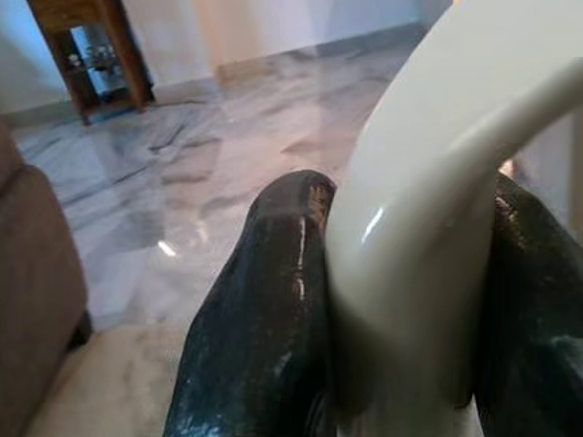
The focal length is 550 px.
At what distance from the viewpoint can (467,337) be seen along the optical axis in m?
0.067

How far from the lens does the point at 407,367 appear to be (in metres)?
0.068

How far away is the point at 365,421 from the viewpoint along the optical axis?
0.074 metres

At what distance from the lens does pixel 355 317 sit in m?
0.065

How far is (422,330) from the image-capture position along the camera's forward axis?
0.064 meters

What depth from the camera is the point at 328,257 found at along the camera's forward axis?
69 millimetres

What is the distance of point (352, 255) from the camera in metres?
0.064

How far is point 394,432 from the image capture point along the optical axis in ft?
0.247

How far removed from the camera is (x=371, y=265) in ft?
0.203

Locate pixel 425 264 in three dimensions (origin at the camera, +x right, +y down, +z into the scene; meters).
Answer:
(0.015, 0.005, 0.059)
